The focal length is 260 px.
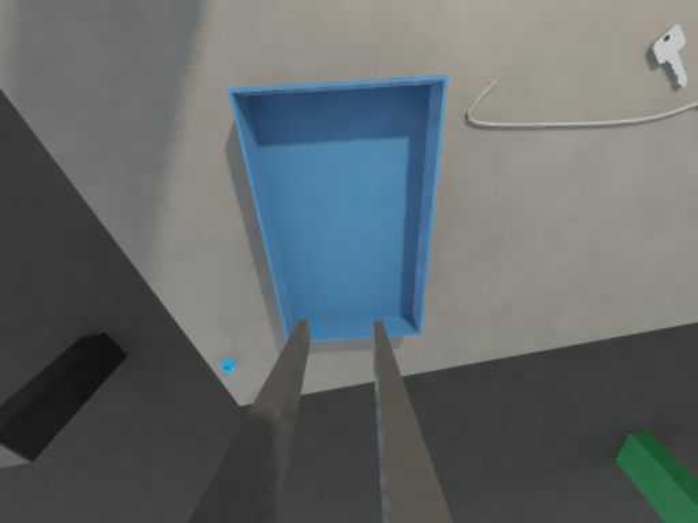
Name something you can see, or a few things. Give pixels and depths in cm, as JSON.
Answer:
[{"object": "tray", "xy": [345, 198], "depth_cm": 24.8}, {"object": "nut", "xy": [228, 365], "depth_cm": 34.6}, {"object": "key", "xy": [668, 52], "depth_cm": 19.9}]

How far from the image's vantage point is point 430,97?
8.22 inches

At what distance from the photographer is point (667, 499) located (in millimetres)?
1635

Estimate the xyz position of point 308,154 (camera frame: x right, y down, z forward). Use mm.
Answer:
(-35, -93, 228)

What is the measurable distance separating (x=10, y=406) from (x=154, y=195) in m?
1.38

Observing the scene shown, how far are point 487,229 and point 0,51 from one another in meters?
0.42

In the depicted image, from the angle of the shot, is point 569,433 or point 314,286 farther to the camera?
point 569,433

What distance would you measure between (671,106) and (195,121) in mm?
397

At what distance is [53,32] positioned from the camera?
0.615 feet

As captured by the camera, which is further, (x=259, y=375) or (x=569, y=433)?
(x=569, y=433)

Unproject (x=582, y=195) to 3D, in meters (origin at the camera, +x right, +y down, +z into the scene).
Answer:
(0.227, -0.064, 0.255)

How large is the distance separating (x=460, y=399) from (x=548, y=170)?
1690 millimetres

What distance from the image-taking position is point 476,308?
0.32 metres

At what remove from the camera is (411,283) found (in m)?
0.30

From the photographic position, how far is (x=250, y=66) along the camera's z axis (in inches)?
7.86

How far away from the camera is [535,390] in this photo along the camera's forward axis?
61.11 inches

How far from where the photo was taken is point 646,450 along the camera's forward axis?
67.00 inches

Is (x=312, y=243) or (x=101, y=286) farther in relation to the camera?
(x=101, y=286)
